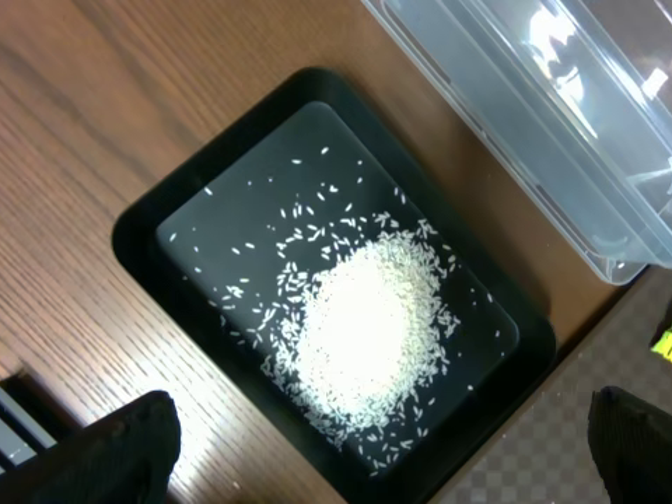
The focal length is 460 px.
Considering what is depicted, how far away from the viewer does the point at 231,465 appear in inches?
13.21

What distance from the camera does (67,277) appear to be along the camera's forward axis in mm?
333

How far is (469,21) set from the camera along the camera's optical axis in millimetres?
266

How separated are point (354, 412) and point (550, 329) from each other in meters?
0.159

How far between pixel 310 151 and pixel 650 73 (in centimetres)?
27.8

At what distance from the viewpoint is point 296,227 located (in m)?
0.339

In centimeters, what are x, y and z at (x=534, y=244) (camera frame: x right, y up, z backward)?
(16.0, 0.6, -35.2)

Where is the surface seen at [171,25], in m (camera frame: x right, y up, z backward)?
(-0.118, 0.164, -0.341)

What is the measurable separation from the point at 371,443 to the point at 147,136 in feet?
0.911

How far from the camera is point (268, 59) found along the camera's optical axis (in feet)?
1.128

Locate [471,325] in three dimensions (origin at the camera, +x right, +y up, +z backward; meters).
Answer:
(0.105, -0.057, -0.345)

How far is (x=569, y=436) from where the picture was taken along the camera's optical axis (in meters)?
0.347

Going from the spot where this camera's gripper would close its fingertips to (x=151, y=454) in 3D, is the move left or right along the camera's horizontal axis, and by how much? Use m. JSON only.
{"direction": "left", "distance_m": 0.043}

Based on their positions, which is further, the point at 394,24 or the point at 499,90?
the point at 394,24

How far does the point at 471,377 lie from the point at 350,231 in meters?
0.146

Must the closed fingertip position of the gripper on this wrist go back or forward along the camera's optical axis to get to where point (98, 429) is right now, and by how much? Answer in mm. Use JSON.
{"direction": "back", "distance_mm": 18}

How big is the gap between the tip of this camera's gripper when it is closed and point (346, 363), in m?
0.249

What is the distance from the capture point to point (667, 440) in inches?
2.61

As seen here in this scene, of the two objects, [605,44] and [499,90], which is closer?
[499,90]

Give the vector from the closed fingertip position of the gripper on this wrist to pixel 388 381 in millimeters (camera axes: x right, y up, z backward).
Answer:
(32, -64, -246)

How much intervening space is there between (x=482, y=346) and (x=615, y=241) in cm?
12.6

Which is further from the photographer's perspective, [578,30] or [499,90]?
[578,30]

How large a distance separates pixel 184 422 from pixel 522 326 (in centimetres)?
26.2

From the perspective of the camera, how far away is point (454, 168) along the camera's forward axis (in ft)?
1.147

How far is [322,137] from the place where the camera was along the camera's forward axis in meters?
0.341
